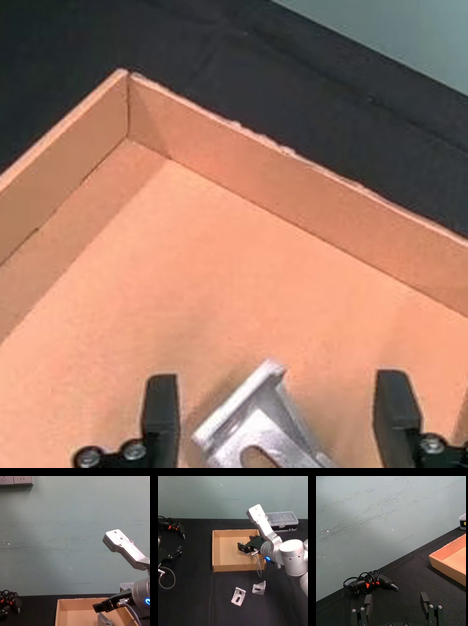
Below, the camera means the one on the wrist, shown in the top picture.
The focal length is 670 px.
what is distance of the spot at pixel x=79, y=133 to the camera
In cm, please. 27.2 cm.
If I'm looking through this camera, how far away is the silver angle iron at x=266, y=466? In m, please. 0.237 m.
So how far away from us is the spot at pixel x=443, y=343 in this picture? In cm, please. 27.8 cm.
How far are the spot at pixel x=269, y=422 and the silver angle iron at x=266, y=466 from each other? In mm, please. 15 mm.
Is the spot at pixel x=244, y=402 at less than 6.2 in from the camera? No.
